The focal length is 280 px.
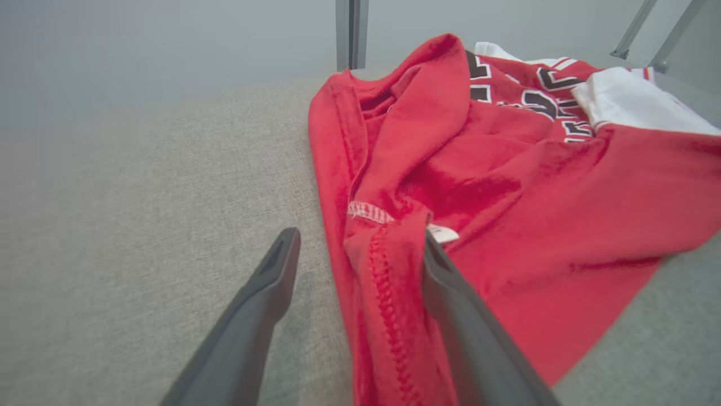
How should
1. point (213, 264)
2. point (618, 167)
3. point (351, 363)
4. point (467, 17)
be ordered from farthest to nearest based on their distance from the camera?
1. point (467, 17)
2. point (618, 167)
3. point (213, 264)
4. point (351, 363)

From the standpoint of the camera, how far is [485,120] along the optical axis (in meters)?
0.186

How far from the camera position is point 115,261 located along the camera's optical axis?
0.126m

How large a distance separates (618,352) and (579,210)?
7.3 centimetres

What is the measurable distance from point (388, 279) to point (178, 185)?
14.0 cm

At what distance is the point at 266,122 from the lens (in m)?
0.216

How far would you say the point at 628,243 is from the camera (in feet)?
0.450

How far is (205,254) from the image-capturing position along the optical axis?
130 millimetres

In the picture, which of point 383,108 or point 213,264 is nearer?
point 213,264

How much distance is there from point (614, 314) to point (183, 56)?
0.629 m

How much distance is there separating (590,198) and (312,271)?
159mm

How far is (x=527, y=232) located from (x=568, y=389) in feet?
0.231

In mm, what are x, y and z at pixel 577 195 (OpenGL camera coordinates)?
(122, 11, -153)

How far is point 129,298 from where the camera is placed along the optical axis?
4.50 inches

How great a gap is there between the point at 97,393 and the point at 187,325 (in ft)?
0.115

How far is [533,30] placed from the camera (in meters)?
0.725

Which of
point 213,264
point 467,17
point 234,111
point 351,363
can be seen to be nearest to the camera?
point 351,363

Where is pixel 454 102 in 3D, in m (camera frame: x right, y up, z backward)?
(0.062, 0.075, -0.183)

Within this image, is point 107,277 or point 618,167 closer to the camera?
point 107,277

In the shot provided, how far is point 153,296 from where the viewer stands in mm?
115

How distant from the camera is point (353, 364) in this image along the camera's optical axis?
0.098 meters

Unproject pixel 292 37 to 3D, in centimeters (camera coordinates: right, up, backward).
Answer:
(-13.1, 33.7, -51.9)

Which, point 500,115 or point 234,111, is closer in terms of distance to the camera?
point 500,115
